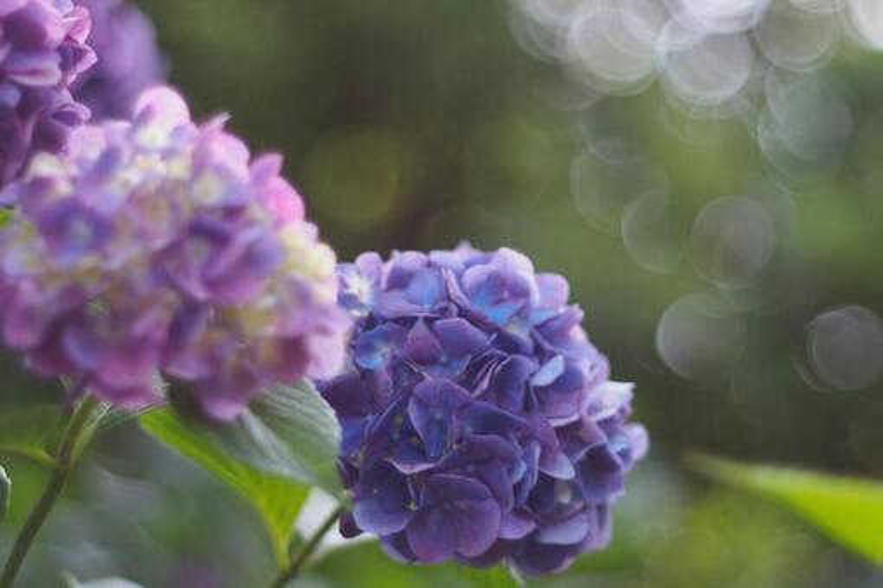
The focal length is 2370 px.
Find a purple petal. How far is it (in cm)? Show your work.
Position in the image: (437, 414)
Edges: (430, 457), (440, 381)
Apparent span = √((440 - 430)² + (457 - 381)²) = 77 px
True span ≈ 3.2 cm
Depth = focal length · true span / apparent span = 2370 · 3.2 / 77 = 98.5 cm
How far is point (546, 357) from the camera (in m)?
1.030
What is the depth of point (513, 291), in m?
1.047
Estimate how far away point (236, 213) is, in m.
0.841
